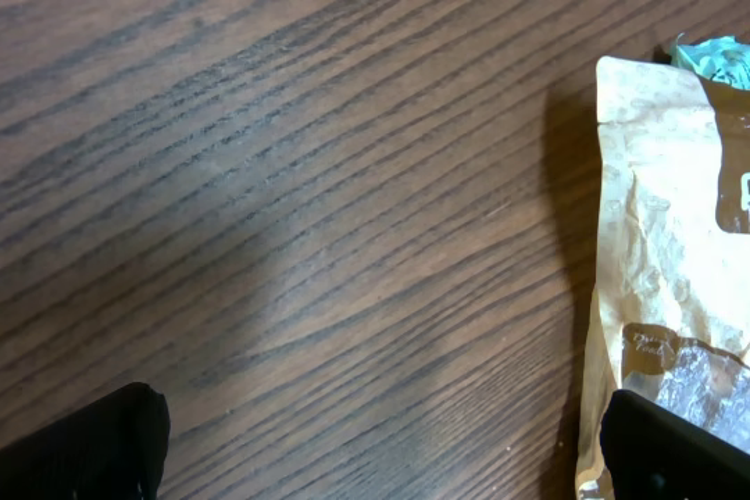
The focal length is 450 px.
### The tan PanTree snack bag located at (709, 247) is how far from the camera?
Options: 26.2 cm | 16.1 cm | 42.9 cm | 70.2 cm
16.1 cm

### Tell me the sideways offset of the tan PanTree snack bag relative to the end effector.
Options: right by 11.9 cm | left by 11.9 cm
right by 11.9 cm

